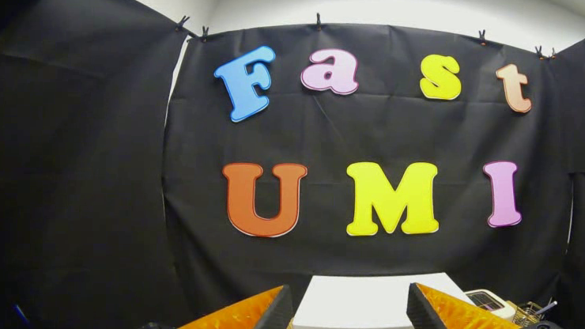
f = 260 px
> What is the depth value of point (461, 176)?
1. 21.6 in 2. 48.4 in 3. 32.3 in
3
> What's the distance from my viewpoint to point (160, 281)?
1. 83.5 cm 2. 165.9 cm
1
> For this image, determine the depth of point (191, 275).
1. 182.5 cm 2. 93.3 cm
2
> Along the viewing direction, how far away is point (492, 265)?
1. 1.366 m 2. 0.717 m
2
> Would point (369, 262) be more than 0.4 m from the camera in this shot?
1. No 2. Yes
2
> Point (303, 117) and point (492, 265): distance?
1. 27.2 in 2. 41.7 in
2
